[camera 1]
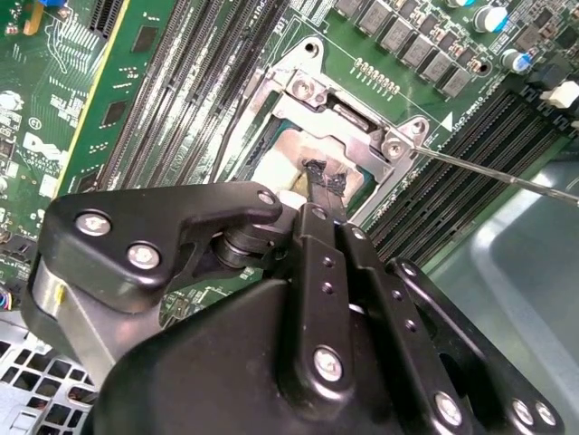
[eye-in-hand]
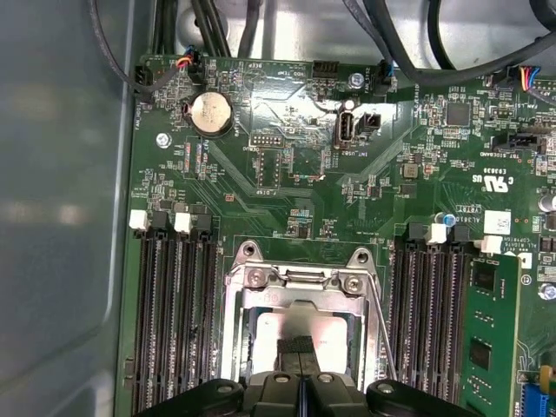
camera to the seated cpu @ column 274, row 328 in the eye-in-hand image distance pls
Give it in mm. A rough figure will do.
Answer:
162 mm
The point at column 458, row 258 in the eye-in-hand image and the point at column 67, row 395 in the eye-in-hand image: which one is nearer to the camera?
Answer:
The point at column 67, row 395 in the eye-in-hand image
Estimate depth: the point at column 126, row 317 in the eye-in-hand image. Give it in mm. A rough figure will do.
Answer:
169 mm
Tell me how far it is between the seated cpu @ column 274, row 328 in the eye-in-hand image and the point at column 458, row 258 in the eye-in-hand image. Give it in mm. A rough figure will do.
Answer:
94 mm
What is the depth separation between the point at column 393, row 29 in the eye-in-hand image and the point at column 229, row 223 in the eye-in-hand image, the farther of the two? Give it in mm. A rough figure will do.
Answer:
41 mm
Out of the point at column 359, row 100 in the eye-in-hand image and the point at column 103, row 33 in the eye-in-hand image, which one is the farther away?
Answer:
The point at column 359, row 100 in the eye-in-hand image
